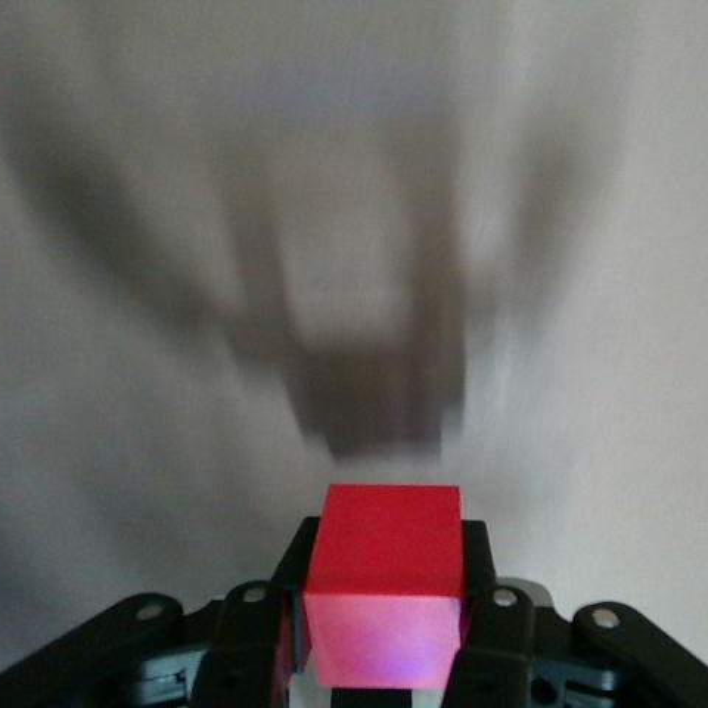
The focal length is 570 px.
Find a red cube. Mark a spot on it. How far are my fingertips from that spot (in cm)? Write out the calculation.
Where the fingertips would meet: at (393, 576), depth ≈ 16.4 cm
Red cube: at (388, 575), depth ≈ 12.2 cm
Ahead = object depth - fingertip depth = 12.2 - 16.4 = -4.2 cm
Right of the fingertips ≈ 0.2 cm
Down from the fingertips ≈ -1.6 cm
Distance = √(ahead² + right² + down²) = √((-4.2)² + 0.2² + (-1.6)²) = 4.5 cm
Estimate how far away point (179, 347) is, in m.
0.158
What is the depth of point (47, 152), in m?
0.129
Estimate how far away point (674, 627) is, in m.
0.244
